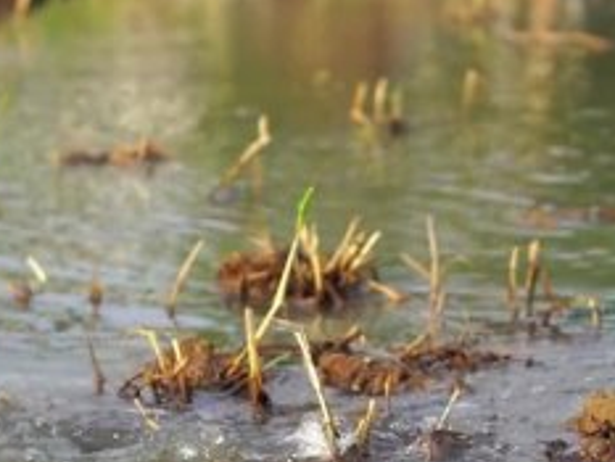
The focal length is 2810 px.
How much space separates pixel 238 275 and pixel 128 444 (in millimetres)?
1976

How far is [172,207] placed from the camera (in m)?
11.1

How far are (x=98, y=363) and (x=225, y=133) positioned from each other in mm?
4530

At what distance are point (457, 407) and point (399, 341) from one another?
2.98 ft

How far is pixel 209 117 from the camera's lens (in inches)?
528

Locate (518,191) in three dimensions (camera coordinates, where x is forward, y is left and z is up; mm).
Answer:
(11345, -854, 161)

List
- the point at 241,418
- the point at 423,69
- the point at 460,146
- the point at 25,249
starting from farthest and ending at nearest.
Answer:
the point at 423,69 → the point at 460,146 → the point at 25,249 → the point at 241,418

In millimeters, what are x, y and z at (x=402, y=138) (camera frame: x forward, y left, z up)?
(12640, -427, 416)

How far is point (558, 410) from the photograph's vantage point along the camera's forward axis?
7802 millimetres

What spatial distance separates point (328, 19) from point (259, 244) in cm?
769

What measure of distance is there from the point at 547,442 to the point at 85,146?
5470 mm

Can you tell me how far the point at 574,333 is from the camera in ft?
28.8

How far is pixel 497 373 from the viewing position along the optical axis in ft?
27.0

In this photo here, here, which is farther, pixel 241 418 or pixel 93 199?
pixel 93 199

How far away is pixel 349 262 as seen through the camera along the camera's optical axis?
30.6 feet

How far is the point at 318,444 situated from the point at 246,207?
372 centimetres

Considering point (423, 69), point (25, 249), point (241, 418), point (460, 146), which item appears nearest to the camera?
point (241, 418)

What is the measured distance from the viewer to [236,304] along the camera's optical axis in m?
9.34

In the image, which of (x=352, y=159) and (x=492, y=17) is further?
(x=492, y=17)

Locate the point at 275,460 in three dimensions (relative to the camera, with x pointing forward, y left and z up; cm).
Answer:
(732, 8, -60)

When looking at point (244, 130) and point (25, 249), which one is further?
point (244, 130)

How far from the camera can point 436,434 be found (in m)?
7.37

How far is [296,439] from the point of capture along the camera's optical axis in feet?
24.6
